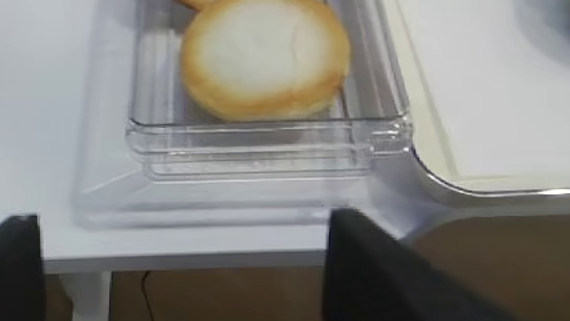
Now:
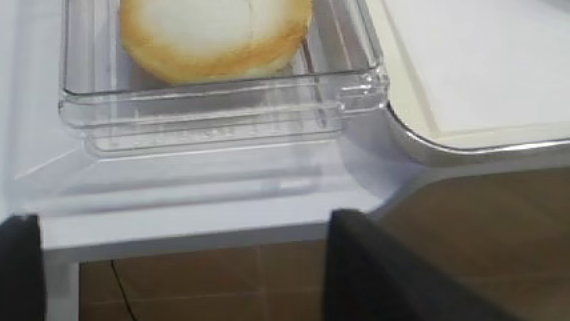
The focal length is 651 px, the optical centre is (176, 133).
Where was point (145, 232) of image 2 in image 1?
[192, 247]
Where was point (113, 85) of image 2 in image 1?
[170, 118]
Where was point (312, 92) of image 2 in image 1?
[346, 134]
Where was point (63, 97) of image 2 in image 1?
[130, 127]
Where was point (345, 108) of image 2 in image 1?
[374, 150]
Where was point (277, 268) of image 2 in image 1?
[304, 303]
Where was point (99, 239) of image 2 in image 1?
[151, 250]
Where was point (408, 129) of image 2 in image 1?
[429, 172]
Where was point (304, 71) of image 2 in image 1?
[340, 115]
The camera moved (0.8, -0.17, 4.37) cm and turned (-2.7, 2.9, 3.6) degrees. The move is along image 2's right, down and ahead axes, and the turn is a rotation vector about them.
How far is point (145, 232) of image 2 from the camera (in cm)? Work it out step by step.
Same point in image 1: (192, 247)
Lens distortion: small
Without the rotation = (192, 247) rotated by (2.7, -2.9, -3.6) degrees = (165, 215)
Shift in x = 165 − 145 = 20 px
Pixels from centre = 165 − 176 = -11 px
Depth = (focal length × move right − pixels from centre × move ahead) / shift = (651 × 0.8 − (-11) × 4.37) / 20 = (520.8 − (-48.07)) / 20 = 568.87 / 20 = 28.4 cm
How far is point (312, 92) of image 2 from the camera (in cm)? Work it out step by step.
Same point in image 1: (346, 134)
Lens distortion: small
Without the rotation = (346, 134) rotated by (2.7, -2.9, -3.6) degrees = (310, 94)
Shift in x = 310 − 312 = -2 px, too small to triangulate
Depth by eye ≈ 26.5 cm
